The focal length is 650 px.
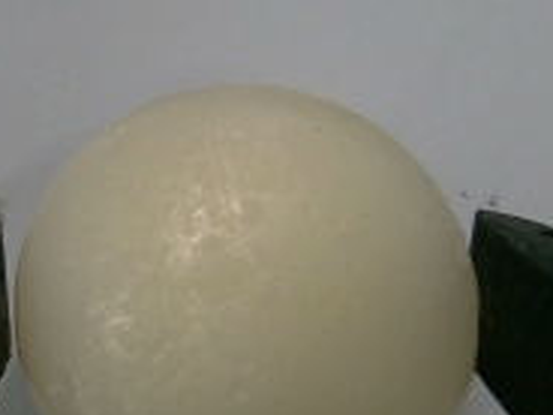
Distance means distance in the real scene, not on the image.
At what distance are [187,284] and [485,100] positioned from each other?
3.83 inches

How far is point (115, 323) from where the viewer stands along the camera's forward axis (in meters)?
0.07

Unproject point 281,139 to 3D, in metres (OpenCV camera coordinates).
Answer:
(0.000, -0.008, 0.082)

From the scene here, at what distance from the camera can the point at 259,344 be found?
7.2cm

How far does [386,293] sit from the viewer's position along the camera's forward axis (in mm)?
77

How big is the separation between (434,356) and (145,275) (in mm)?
35

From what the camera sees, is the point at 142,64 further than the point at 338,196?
Yes

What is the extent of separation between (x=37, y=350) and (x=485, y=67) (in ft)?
0.38

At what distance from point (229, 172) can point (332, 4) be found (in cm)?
8.6

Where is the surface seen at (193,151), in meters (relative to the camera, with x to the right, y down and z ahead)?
(-0.010, -0.007, 0.081)

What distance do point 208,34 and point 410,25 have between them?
0.04 meters

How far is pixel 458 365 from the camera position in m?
0.08

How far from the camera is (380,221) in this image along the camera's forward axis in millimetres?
80

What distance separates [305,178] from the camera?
3.12 inches

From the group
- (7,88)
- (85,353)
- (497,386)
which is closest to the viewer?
(85,353)

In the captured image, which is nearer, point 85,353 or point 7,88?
point 85,353

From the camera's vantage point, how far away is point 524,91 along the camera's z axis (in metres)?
0.15

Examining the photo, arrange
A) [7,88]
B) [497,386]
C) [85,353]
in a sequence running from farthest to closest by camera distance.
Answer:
[7,88], [497,386], [85,353]

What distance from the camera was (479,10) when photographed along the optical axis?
15.7 cm

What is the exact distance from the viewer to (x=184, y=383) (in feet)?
0.23

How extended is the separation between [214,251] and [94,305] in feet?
0.05

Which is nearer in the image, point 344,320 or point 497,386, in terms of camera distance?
point 344,320

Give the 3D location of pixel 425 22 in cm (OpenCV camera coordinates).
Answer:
(3.2, -4.1, 15.3)
